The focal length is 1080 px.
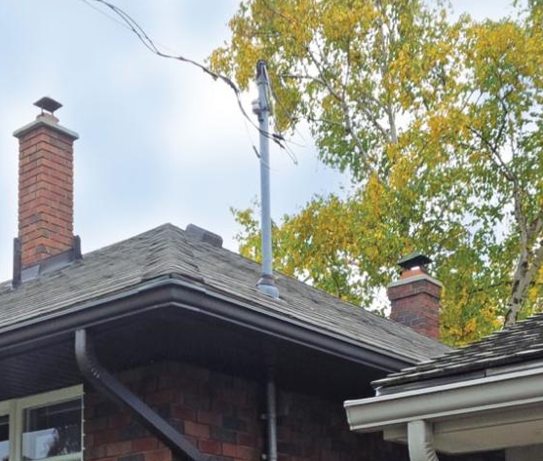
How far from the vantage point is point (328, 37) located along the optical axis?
71.4ft

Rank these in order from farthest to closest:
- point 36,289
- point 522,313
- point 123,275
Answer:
point 522,313, point 36,289, point 123,275

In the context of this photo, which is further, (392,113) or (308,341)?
(392,113)

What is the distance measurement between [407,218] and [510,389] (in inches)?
573

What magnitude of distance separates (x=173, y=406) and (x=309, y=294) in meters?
3.53

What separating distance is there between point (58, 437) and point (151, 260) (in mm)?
1449

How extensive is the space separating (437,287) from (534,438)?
7.59 m

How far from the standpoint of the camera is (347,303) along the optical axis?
454 inches

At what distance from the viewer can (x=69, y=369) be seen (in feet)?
22.3

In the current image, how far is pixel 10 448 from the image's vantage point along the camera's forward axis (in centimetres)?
750

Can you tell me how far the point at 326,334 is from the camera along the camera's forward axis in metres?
6.68

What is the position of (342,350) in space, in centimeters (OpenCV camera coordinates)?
(45, 76, 684)

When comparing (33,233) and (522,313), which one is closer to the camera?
(33,233)

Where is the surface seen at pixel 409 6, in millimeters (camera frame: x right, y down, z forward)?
(2976, -4821, 23144)

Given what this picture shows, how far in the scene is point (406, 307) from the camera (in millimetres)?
12997

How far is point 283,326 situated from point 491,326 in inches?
548

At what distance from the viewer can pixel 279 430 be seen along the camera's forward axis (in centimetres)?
752

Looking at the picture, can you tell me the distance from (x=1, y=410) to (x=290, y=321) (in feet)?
8.23

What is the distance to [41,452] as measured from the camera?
734cm

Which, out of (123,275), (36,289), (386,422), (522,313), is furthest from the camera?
(522,313)

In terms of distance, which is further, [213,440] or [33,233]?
[33,233]

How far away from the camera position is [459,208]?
796 inches

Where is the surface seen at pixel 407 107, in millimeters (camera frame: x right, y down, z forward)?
(2686, -2418, 21195)
